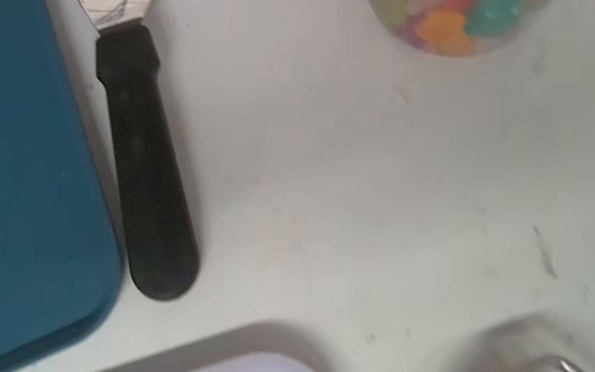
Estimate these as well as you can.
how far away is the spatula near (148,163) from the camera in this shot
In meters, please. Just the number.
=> 0.216
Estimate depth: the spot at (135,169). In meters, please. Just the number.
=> 0.215
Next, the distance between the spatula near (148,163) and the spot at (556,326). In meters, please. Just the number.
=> 0.190
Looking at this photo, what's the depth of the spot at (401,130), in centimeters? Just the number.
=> 24.3
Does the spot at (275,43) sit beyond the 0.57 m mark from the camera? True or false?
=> false
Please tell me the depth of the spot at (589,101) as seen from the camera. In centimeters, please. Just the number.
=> 24.9
